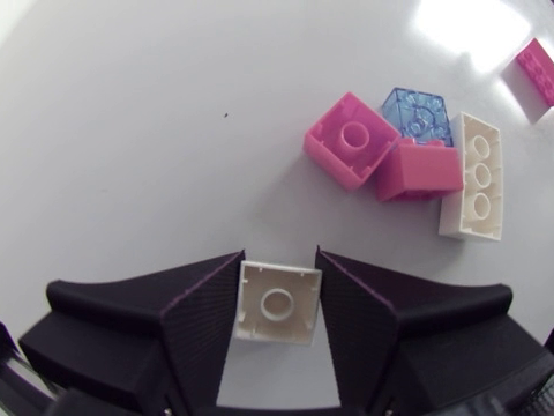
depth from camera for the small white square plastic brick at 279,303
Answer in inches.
4
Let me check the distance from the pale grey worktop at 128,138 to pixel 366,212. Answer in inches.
5
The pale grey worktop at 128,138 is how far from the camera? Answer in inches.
5
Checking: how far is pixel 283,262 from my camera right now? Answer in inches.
5
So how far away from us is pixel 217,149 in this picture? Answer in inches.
5
